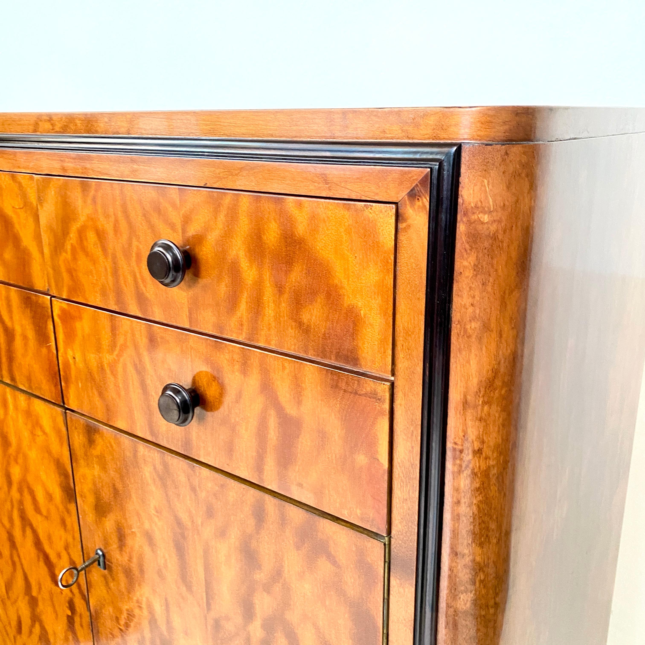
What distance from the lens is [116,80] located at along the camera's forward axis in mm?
1305

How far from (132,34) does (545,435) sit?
113 centimetres

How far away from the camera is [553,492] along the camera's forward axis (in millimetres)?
562

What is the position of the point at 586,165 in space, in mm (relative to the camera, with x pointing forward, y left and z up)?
(490, -204, 122)

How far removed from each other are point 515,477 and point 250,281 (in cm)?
25

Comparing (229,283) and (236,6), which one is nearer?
(229,283)

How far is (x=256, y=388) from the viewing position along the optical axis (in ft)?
1.76

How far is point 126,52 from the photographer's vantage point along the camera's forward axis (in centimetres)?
127

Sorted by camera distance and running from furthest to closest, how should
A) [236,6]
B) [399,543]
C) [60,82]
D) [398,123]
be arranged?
[60,82], [236,6], [399,543], [398,123]

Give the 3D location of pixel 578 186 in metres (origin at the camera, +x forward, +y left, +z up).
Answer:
(0.48, -0.19, 0.10)

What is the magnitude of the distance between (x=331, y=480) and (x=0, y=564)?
0.64 metres

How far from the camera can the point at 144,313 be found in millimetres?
600

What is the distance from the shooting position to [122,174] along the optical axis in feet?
1.89

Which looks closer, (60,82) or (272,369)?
(272,369)

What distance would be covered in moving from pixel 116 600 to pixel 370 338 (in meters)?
0.48

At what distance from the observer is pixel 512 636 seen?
0.52m

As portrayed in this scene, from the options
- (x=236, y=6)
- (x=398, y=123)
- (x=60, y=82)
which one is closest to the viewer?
(x=398, y=123)

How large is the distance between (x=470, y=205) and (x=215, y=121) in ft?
0.72

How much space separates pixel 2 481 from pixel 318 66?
30.7 inches

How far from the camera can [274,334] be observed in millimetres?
512

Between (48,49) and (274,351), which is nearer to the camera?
(274,351)

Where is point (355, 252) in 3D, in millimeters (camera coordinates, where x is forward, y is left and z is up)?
(448, -23, 49)

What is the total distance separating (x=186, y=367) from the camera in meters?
0.58
